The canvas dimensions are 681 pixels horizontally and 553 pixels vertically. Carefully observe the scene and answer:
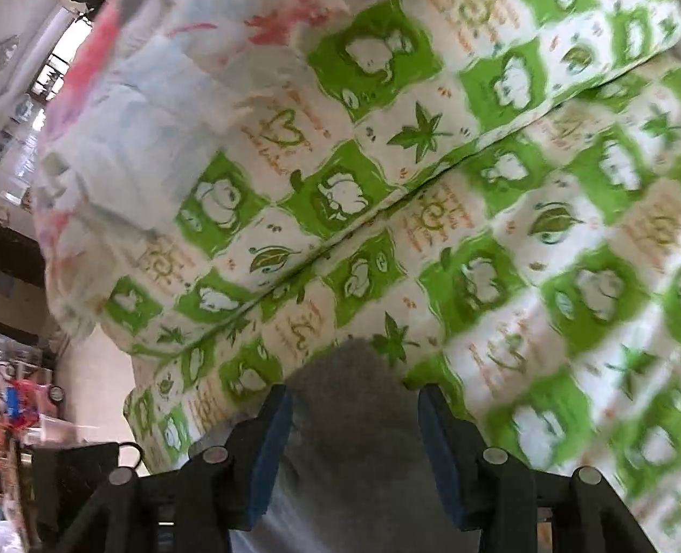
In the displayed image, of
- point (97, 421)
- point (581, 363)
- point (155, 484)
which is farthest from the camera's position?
point (97, 421)

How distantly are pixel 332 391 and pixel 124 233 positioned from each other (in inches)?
4.64

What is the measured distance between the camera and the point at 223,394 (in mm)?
198

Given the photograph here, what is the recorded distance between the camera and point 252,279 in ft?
0.593

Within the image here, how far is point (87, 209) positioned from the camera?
100mm

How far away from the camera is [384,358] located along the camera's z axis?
0.155 m

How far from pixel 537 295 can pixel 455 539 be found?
10.7 centimetres

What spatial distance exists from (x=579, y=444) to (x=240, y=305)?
0.195 m

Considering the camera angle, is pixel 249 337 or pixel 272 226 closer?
pixel 272 226

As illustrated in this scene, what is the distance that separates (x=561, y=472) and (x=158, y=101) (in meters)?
0.201

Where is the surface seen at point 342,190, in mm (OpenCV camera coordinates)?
(1, -40, 151)

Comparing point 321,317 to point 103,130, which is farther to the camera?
point 321,317

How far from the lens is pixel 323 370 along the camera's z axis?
0.157 meters

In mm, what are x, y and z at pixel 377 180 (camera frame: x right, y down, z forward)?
(17, -45, 151)

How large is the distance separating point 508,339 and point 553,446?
51mm

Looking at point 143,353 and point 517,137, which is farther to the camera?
point 143,353

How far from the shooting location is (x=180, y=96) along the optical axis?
0.284ft

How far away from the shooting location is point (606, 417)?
0.091 m

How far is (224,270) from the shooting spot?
17.1cm

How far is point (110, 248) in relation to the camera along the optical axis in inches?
4.84

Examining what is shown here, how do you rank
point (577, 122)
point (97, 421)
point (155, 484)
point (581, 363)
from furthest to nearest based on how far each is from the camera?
point (97, 421) → point (577, 122) → point (581, 363) → point (155, 484)

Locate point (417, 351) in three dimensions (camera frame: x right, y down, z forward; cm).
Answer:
(3.5, 3.4, 14.6)

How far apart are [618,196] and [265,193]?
0.164 m
